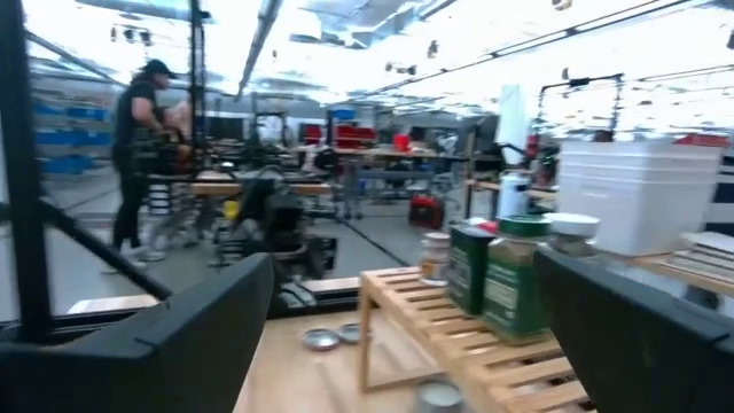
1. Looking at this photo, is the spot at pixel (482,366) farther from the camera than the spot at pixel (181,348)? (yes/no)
yes
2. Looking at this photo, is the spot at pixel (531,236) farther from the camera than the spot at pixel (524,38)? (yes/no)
no
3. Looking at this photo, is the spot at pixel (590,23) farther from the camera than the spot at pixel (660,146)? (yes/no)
yes
